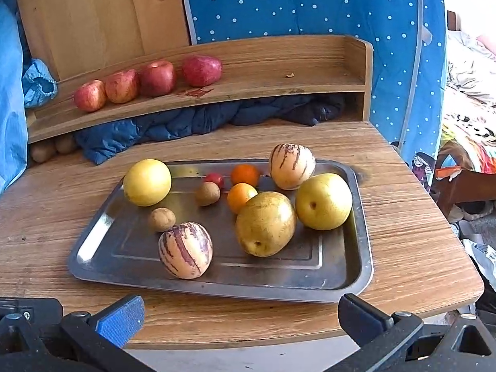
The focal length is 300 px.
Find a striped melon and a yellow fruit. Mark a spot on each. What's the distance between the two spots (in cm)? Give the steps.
Striped melon: pixel (185, 245), depth ~ 23.8 cm
Yellow fruit: pixel (147, 181), depth ~ 32.9 cm
Difference across the image ~ 9.0 cm
Depth difference = 32.9 - 23.8 = 9.1 cm
Total distance = sqrt(difference across the image**2 + depth difference**2) = sqrt(9.0**2 + 9.1**2) = 12.8 cm
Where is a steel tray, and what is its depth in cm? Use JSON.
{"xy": [319, 266], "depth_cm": 26.2}
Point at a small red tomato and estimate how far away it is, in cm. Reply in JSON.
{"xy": [214, 177], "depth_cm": 35.5}
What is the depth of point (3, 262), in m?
0.31
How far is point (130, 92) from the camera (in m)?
0.47
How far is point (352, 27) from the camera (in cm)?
44.5
